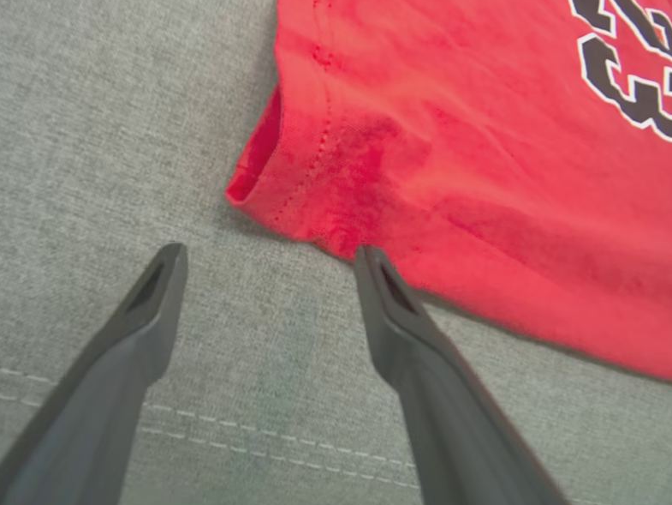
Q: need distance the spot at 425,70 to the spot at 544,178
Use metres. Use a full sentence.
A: From the spot at 425,70 to the spot at 544,178 it is 0.061 m.
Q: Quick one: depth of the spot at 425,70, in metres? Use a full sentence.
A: The range from the camera to the spot at 425,70 is 0.148 m.
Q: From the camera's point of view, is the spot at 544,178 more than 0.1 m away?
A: Yep
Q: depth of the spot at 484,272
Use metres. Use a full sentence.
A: The camera sees the spot at 484,272 at a depth of 0.146 m.
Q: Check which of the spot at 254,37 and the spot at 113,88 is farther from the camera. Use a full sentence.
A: Checking the spot at 254,37 against the spot at 113,88, the farther from the camera turns out to be the spot at 254,37.
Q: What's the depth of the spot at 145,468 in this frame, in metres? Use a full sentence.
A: The distance between the lens and the spot at 145,468 is 0.112 m.
